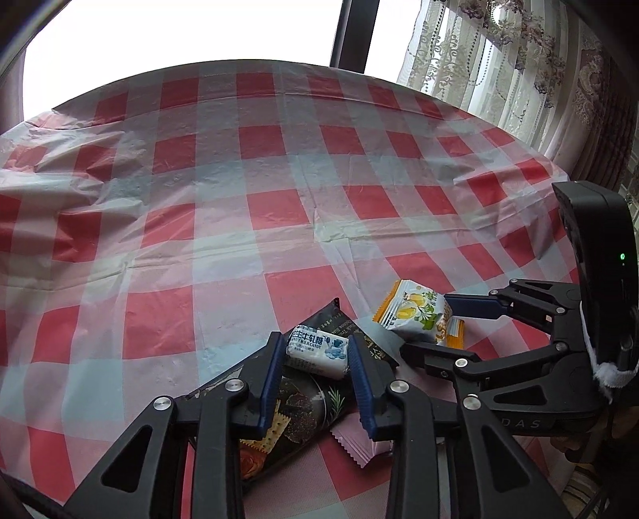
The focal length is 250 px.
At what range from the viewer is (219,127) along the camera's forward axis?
25.9cm

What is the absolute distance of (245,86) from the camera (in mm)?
267

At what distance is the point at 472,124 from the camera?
35.7 centimetres

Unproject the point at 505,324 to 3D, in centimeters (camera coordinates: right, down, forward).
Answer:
(19.2, 4.9, 19.1)

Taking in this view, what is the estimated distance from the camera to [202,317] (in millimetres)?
154

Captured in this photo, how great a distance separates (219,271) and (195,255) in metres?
0.030

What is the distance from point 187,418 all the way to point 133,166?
296mm

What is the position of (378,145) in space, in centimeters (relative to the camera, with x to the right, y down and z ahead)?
(9.4, -19.4, 32.0)

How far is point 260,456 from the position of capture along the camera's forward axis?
0.092 m

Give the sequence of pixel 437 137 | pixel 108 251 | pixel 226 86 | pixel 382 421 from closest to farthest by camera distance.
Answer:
1. pixel 382 421
2. pixel 108 251
3. pixel 226 86
4. pixel 437 137

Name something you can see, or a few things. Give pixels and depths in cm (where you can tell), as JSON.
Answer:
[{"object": "small white-and-blue milk candy", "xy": [318, 351], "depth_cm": 12.0}, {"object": "lace curtain", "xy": [499, 60]}, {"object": "pink snack", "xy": [356, 443], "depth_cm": 10.2}, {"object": "black biscuit packet", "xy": [308, 407], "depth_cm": 11.3}]

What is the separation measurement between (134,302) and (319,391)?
0.147 m

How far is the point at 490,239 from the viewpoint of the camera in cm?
29.1

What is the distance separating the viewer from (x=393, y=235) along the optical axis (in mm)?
249

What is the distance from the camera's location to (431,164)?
0.335 meters

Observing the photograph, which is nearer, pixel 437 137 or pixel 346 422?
pixel 346 422

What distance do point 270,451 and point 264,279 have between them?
0.123 meters

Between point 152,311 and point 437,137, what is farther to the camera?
point 437,137
